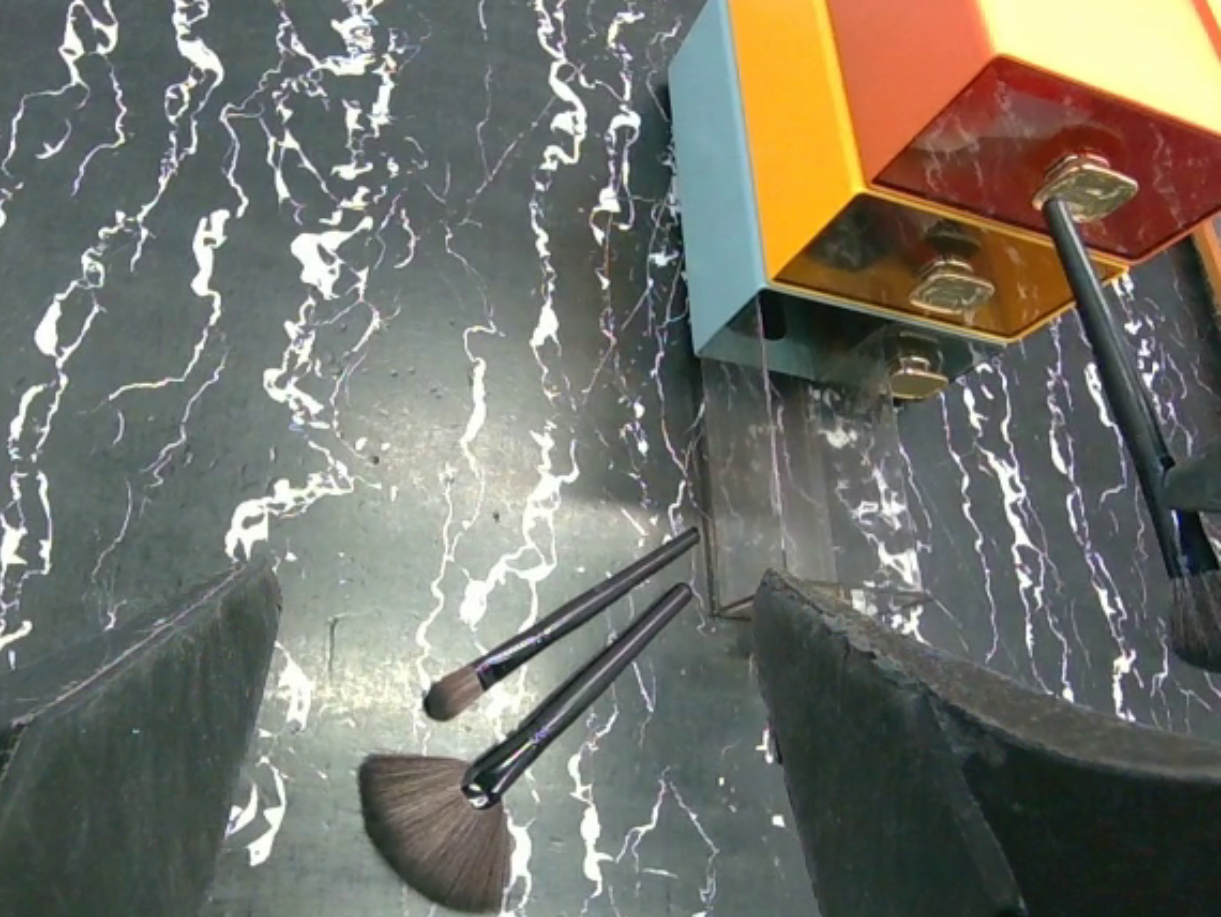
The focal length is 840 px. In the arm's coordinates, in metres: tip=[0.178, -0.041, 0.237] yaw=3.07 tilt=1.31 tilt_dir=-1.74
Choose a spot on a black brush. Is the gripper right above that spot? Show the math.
Black brush: at (472, 680)
Going straight down, the gripper lands at: (333, 741)
Gap right in the picture ≈ 0.056 m
Gap up in the picture ≈ 0.028 m
Picture right, in the arm's axes = (cos(yaw), sin(yaw)) = (cos(3.07), sin(3.07)) = (-0.997, 0.072)
Picture up, in the arm's axes = (-sin(yaw), cos(yaw)) = (-0.072, -0.997)
Move = gap right × picture right + gap up × picture up = 0.056 × (-0.997, 0.072) + 0.028 × (-0.072, -0.997) = (-0.058, -0.024) m
Target = tip + move = (0.178, -0.041) + (-0.058, -0.024) = (0.120, -0.065) m
Length of the move = √((-0.058)² + (-0.024)²) = 0.063 m
Lined up (within 0.02 m)? 0.063 ≥ 0.02, so no
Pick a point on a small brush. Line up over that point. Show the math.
Small brush: at (1189, 560)
Going straight down, the gripper lands at: (333, 741)
Gap right in the picture ≈ 0.240 m
Gap up in the picture ≈ 0.044 m
Picture right, in the arm's axes = (cos(yaw), sin(yaw)) = (cos(3.07), sin(3.07)) = (-0.997, 0.072)
Picture up, in the arm's axes = (-sin(yaw), cos(yaw)) = (-0.072, -0.997)
Move = gap right × picture right + gap up × picture up = 0.240 × (-0.997, 0.072) + 0.044 × (-0.072, -0.997) = (-0.242, -0.027) m
Target = tip + move = (0.178, -0.041) + (-0.242, -0.027) = (-0.064, -0.068) m
Length of the move = √((-0.242)² + (-0.027)²) = 0.244 m
Lined up already (within 0.02 m)? 0.244 ≥ 0.02, so no
